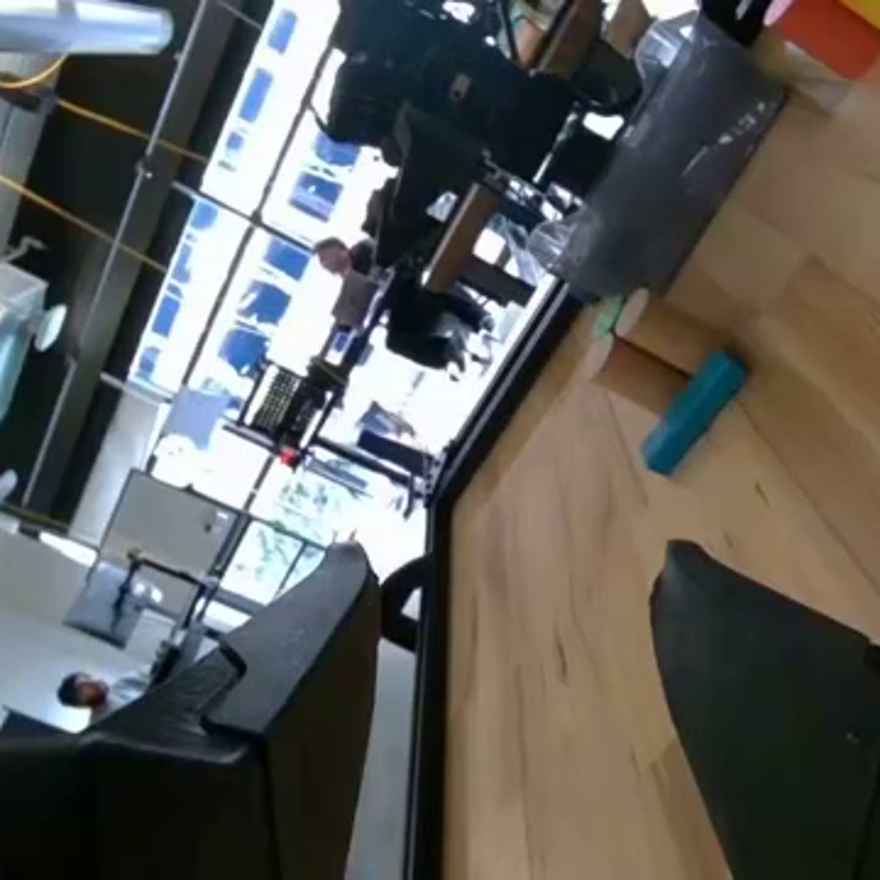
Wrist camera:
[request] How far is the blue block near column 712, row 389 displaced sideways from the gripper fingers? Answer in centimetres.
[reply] 12.7 cm right
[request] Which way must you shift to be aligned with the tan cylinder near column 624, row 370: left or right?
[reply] right
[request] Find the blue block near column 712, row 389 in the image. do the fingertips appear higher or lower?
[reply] lower
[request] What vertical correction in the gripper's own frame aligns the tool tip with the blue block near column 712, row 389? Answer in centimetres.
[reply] 5.4 cm down
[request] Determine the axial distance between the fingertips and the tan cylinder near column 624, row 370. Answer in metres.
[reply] 0.353 m
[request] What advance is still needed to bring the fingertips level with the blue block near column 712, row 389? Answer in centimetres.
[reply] 29.1 cm
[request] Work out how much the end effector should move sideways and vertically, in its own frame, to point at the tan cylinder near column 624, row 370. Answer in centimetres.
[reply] 9.6 cm right and 5.9 cm down
